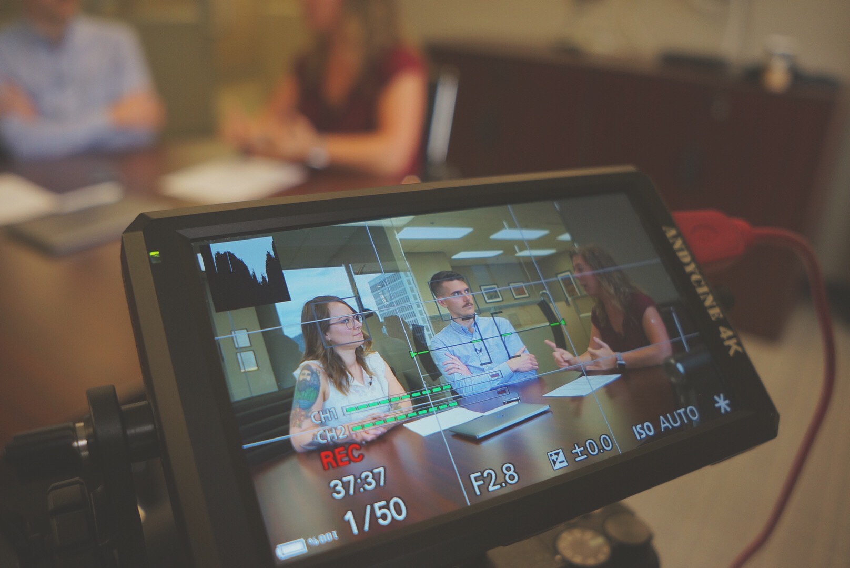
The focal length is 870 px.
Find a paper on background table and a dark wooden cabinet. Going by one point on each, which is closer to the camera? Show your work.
Paper on background table: at (232, 179), depth ≈ 168.6 cm
Dark wooden cabinet: at (654, 138), depth ≈ 229.0 cm
Compare the depths: 168.6 < 229.0
Closer: paper on background table
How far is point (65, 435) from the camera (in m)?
0.692
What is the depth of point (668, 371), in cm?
78.8
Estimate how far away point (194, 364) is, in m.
0.675
